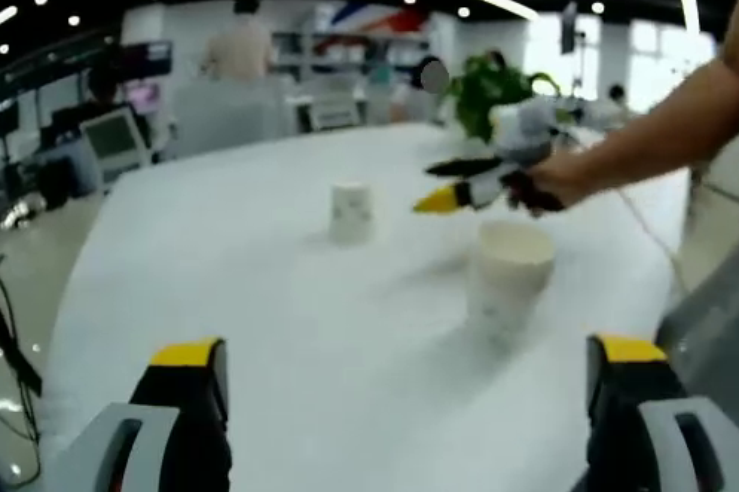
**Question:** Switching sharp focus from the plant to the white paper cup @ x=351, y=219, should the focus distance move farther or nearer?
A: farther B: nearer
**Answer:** B

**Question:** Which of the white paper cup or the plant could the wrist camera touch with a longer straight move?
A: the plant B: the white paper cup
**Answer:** A

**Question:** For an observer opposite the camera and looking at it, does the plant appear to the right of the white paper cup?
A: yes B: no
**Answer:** B

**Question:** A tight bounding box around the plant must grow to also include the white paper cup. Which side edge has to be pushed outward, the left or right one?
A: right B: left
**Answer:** B

